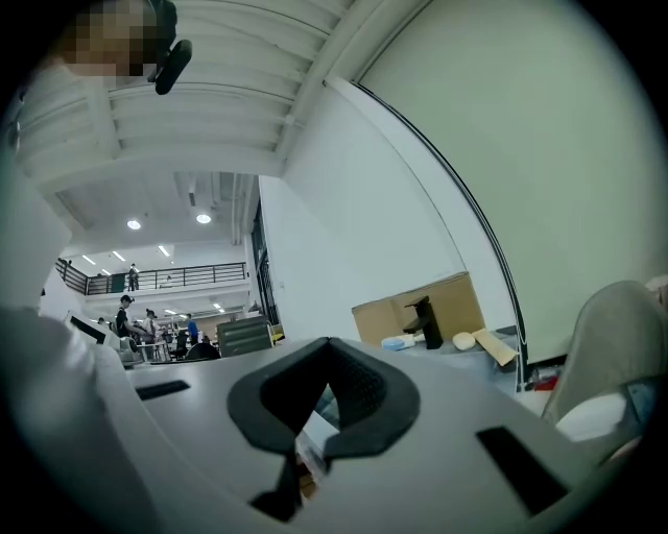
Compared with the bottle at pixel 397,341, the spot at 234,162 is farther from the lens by 84.9 cm.
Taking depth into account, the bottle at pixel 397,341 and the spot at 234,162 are 208.2 cm apart.
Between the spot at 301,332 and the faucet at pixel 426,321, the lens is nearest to the faucet at pixel 426,321.
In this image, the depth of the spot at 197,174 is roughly 314.3 cm.
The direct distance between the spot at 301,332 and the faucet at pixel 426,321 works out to 150.3 cm.
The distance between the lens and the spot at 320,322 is 125.0 cm.
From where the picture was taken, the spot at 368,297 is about 80.3 cm away.
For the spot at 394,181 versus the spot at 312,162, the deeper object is the spot at 312,162.
